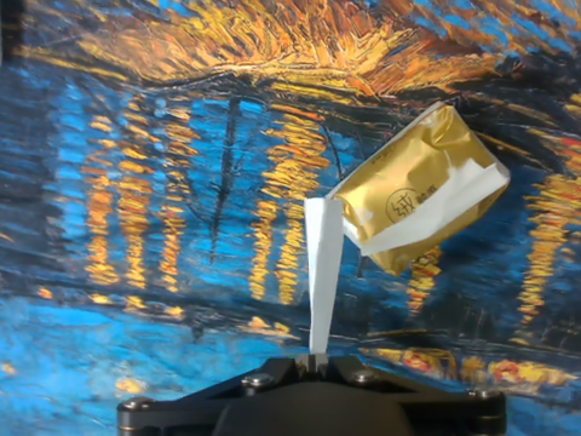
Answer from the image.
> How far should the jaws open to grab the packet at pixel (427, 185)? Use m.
0.093 meters
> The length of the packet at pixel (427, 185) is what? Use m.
0.134 meters
